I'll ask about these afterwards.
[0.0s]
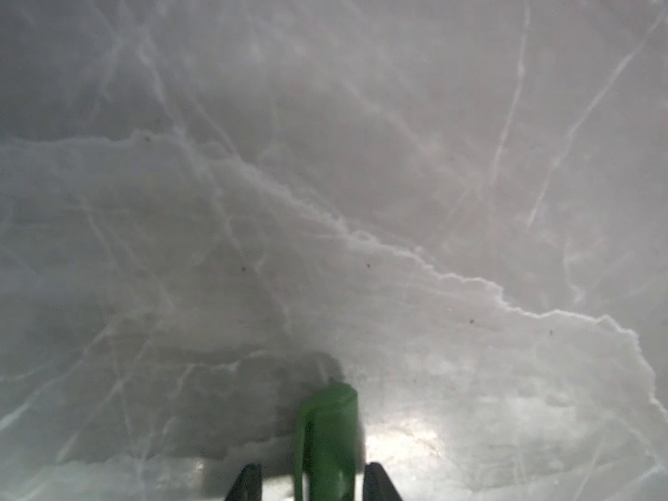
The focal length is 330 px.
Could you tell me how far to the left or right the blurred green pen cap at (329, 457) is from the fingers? 0.005 m to the right
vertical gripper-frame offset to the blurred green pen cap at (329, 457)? 0.012 m up
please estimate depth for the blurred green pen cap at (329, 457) 0.088 m
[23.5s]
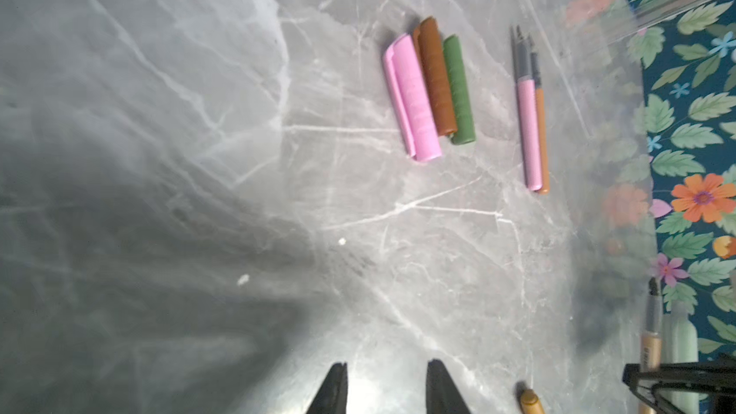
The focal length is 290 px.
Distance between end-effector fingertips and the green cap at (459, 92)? 0.142 m
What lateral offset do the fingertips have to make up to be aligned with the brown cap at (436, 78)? 0.027 m to the right
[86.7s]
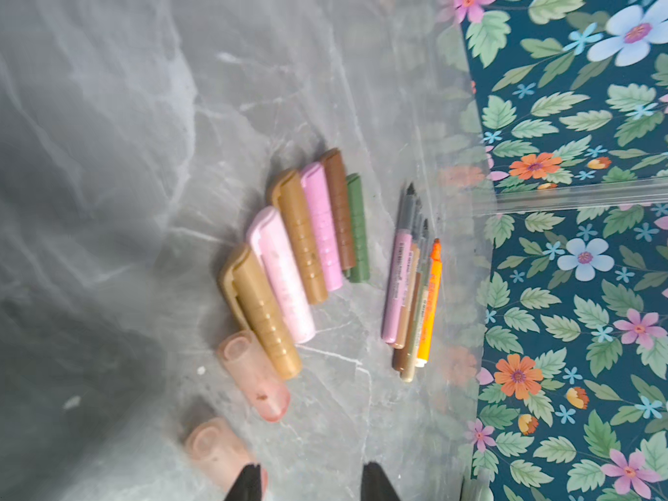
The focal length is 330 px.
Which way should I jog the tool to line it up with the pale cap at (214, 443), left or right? Left
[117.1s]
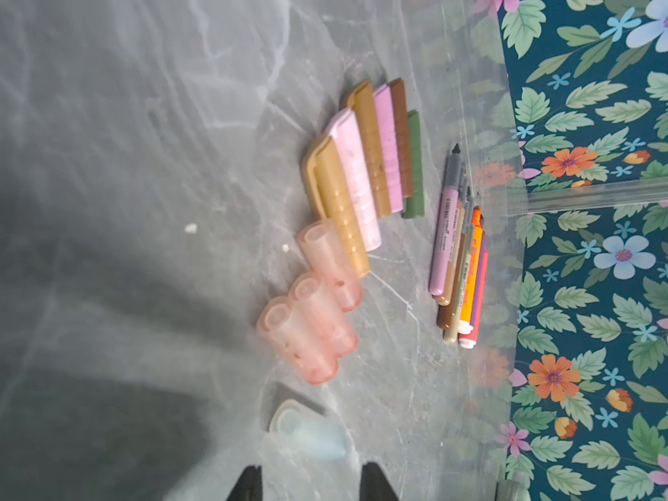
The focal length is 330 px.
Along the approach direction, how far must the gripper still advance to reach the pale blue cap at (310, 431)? 0.037 m
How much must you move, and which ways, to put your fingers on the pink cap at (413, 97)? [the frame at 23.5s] 0.014 m to the right, 0.071 m up, 0.090 m forward
